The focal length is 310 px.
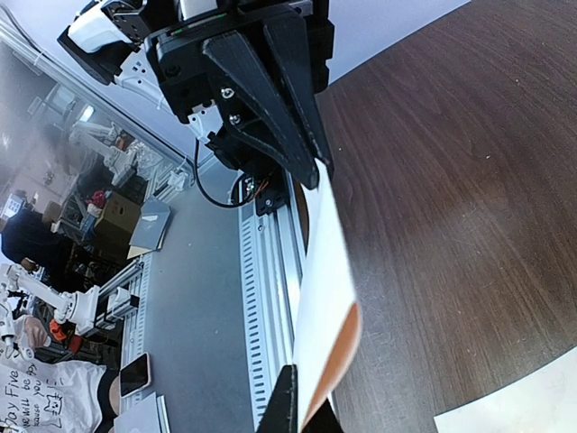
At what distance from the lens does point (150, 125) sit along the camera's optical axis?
70.2 cm

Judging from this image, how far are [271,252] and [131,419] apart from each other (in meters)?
0.50

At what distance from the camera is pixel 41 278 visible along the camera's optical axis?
1905 millimetres

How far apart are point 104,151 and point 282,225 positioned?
111.4 centimetres

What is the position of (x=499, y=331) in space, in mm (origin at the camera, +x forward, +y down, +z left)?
(243, 117, -208)

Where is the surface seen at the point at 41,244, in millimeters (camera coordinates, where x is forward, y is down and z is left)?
(1949, 255, 2108)

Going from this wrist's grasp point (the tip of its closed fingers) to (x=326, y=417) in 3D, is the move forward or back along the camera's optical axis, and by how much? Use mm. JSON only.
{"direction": "back", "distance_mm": 30}

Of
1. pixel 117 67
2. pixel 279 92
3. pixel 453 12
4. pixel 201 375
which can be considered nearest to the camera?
pixel 279 92

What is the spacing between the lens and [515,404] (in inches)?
7.74

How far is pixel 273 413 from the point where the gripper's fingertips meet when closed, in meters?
0.03

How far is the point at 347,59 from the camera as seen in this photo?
1.986ft

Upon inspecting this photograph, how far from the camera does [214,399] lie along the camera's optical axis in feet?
1.35

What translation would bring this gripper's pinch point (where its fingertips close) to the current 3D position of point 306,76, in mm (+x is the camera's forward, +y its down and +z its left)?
(31, -114, -4)

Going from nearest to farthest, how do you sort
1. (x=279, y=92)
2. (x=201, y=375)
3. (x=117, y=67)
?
1. (x=279, y=92)
2. (x=117, y=67)
3. (x=201, y=375)

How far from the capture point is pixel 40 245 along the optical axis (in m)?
1.94

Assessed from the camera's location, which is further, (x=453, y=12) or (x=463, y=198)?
(x=453, y=12)

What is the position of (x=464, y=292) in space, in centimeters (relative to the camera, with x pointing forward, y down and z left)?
(28.6, 8.4, -18.4)

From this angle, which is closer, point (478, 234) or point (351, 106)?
point (478, 234)

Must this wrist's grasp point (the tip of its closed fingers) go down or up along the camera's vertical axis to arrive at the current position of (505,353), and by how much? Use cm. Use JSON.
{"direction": "down", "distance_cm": 8.2}

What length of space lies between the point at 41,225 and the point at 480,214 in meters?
2.92

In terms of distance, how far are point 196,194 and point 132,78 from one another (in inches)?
15.31

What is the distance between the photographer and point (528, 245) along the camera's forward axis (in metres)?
0.26

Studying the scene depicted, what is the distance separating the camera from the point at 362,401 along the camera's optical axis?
0.29 metres

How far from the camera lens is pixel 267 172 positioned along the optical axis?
22.06 inches

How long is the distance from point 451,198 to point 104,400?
978 millimetres

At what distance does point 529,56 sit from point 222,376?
2.324ft
